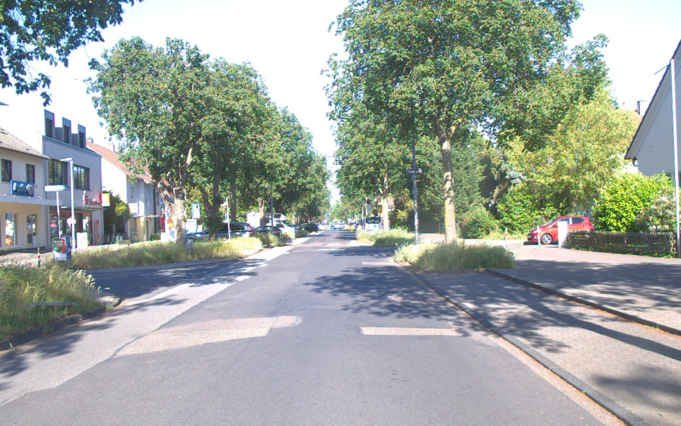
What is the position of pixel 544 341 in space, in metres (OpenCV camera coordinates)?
(2.62, 1.57, 8.45)

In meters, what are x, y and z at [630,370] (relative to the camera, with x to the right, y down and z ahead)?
(2.96, 1.53, 6.68)

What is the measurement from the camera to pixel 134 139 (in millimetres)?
32402

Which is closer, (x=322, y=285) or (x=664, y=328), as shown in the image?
(x=664, y=328)

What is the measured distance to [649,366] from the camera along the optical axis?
678 centimetres

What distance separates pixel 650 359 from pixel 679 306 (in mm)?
3258

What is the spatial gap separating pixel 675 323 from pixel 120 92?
25953 mm

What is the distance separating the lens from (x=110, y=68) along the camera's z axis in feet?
115

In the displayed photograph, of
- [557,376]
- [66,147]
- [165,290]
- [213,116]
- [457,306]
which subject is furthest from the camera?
[66,147]

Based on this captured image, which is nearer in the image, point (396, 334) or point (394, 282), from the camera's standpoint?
point (396, 334)

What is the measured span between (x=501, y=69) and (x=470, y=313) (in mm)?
9972

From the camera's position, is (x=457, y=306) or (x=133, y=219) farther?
(x=133, y=219)

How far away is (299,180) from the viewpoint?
221 ft

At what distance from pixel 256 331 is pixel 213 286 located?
7.91 metres

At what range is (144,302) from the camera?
48.4ft

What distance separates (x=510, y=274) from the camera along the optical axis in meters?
16.5

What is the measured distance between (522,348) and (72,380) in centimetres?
523

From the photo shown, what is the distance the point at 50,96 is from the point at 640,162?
22.0 m

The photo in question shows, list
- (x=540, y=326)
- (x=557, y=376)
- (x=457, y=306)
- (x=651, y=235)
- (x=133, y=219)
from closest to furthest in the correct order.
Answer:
(x=557, y=376) < (x=540, y=326) < (x=457, y=306) < (x=651, y=235) < (x=133, y=219)

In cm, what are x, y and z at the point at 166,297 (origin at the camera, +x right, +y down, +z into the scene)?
(-403, 186, 1550)

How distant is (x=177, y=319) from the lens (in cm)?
1140

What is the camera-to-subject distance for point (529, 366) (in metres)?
7.16

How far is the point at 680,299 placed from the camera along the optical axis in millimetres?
10451
